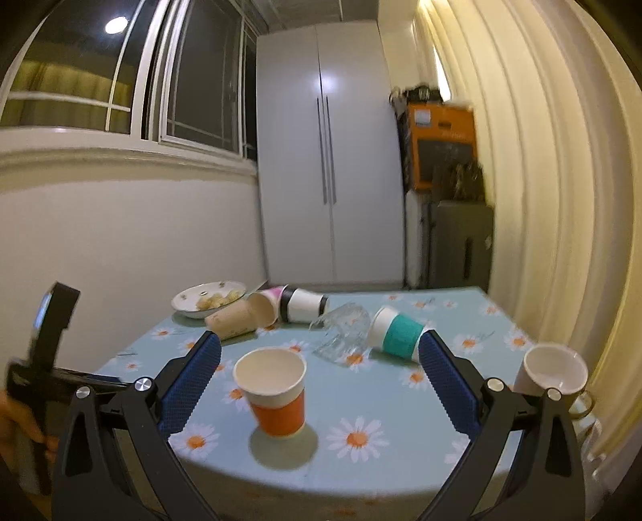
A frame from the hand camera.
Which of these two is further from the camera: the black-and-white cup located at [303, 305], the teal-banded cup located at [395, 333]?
the black-and-white cup

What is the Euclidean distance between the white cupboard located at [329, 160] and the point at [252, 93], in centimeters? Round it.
87 centimeters

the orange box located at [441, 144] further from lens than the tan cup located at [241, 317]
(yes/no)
yes

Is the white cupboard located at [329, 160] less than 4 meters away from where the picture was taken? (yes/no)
yes

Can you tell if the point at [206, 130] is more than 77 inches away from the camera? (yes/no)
no

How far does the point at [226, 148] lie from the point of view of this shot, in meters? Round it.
1.33 meters

